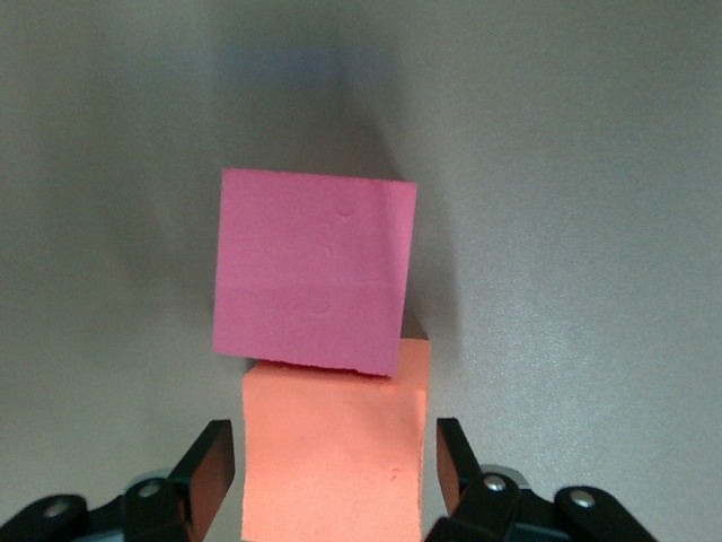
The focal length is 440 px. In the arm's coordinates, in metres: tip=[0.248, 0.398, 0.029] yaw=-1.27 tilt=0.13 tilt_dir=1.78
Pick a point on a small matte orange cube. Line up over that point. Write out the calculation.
Small matte orange cube: pixel (336, 452)
Going straight down, the gripper lands at: (334, 431)
Error right in the picture ≈ 0.005 m
Error up in the picture ≈ 0.005 m, after correcting for the viewing angle (in raw pixels, the point is below the landing spot)
Picture right, in the arm's axes = (cos(yaw), sin(yaw)) = (cos(-1.27), sin(-1.27)) = (0.296, -0.955)
Picture up, in the arm's axes = (-sin(yaw), cos(yaw)) = (0.955, 0.296)
Move = error right * picture right + error up * picture up = 0.005 * (0.296, -0.955) + 0.005 * (0.955, 0.296) = (0.006, -0.003) m
Goal = tip + move = (0.248, 0.398) + (0.006, -0.003) = (0.254, 0.395) m
Distance to move = sqrt(0.006^2 + (-0.003)^2) = 0.007 m
Lined up to begin with (within 0.02 m)? 0.007 < 0.02, so yes
